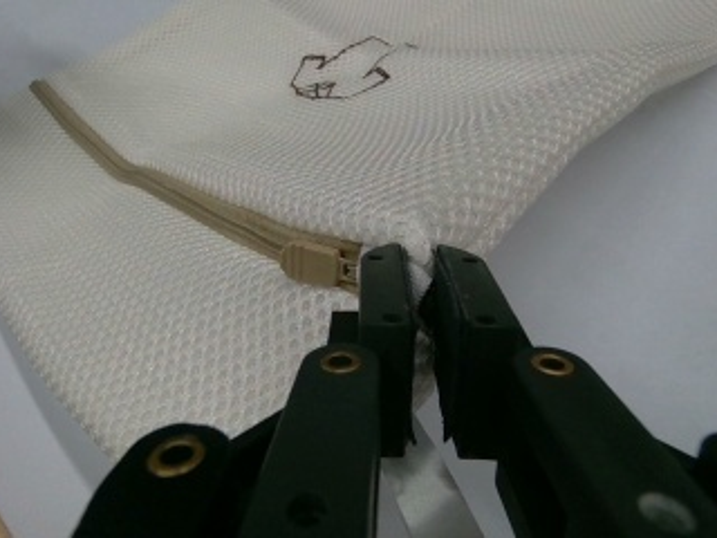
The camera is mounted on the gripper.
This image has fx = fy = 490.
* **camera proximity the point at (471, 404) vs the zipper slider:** The point at (471, 404).
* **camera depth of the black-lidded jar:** No black-lidded jar visible.
